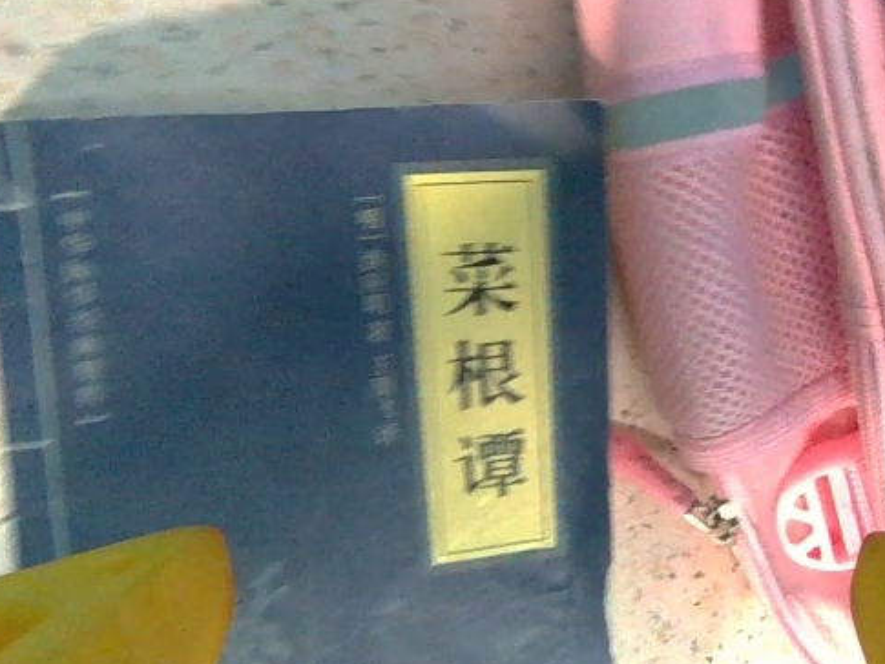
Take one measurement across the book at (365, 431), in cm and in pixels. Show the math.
True size ~ 12.9 cm
Endpoints: (7, 443), (609, 423)
Apparent size = sqrt((609 - 7)**2 + (443 - 423)**2) = 602 px
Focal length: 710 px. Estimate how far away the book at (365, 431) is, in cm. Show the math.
Depth = focal length * true size / apparent size = 710 * 12.9 / 602 = 15.2 cm
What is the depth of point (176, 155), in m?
0.148
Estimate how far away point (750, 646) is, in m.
0.215
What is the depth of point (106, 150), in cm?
14.5
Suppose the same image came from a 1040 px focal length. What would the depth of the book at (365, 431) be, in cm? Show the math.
Depth = focal length * true size / apparent size = 1040 * 12.9 / 602 = 22.3 cm
